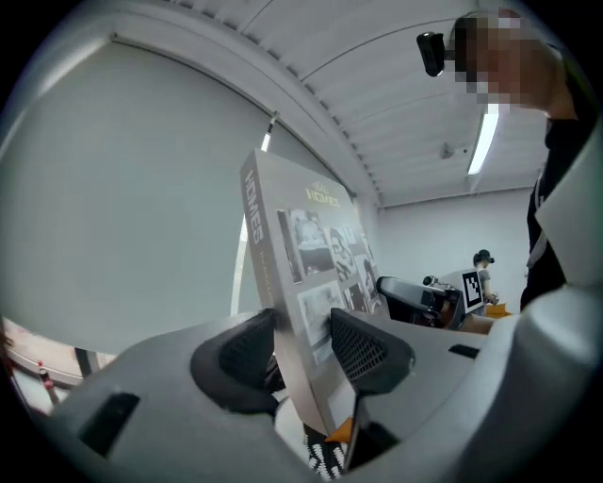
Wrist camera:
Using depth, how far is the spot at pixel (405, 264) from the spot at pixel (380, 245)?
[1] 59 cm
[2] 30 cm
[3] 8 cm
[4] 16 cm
1

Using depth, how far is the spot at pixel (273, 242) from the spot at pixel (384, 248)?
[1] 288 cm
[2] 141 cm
1

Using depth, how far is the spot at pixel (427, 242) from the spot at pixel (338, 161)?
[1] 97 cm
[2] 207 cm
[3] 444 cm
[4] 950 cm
2

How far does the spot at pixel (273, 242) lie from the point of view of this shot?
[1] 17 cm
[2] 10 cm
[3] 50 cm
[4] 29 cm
2

